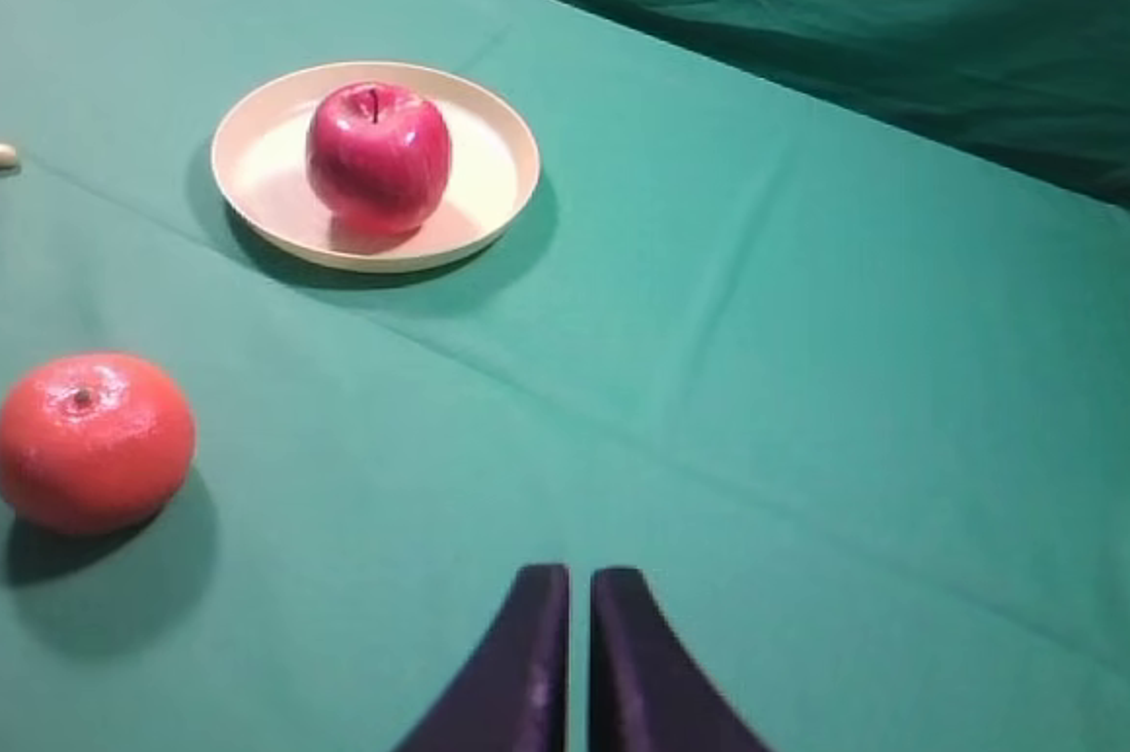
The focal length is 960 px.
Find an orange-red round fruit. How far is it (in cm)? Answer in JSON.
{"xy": [94, 441], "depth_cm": 36.9}
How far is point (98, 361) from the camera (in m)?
0.40
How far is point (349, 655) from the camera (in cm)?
38.2
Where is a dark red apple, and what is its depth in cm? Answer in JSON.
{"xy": [378, 154], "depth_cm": 48.4}
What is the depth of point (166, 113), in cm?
58.5
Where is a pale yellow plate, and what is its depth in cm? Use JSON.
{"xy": [262, 158], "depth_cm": 56.2}
